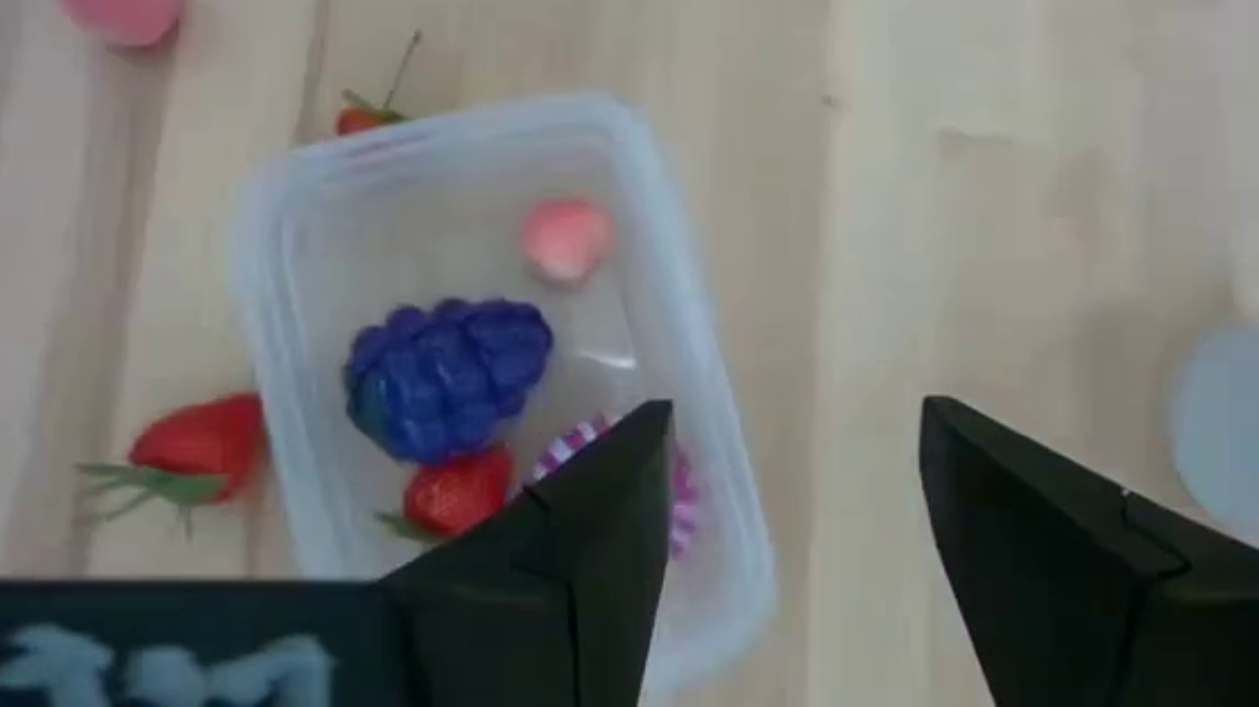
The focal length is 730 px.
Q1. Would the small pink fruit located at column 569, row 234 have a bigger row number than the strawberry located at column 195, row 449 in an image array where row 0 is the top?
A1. no

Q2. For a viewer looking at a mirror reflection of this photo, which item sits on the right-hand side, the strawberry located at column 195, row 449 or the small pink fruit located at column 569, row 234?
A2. the strawberry

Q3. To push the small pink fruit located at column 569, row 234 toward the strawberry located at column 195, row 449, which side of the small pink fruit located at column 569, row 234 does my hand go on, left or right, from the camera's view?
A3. right

